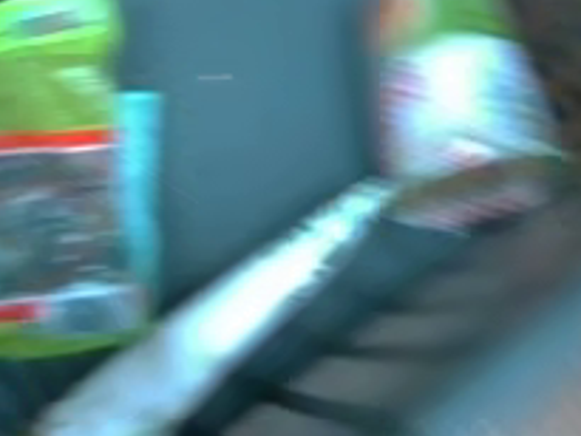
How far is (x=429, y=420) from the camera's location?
217 millimetres

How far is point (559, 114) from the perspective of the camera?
0.484 metres

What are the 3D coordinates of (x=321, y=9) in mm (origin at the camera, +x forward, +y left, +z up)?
(516, -19, 117)

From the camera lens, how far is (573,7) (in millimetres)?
438

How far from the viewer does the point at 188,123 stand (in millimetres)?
494

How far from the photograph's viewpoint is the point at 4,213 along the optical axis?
41.9cm

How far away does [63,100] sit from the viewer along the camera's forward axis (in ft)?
1.433

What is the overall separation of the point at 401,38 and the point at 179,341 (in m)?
0.181

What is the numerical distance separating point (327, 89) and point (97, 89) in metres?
0.127

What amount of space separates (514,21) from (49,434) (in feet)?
1.008

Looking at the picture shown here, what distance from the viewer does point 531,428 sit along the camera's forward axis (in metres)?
0.504

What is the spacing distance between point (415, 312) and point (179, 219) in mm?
143

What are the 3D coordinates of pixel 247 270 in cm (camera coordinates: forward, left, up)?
(42.2, 1.8, -2.4)

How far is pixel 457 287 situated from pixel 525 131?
0.278ft

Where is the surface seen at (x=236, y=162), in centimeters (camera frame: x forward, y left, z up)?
(49.1, 2.7, 2.9)

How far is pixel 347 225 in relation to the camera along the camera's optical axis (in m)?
0.429

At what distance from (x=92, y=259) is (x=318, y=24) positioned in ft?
0.616

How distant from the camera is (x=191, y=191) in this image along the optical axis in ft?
1.590
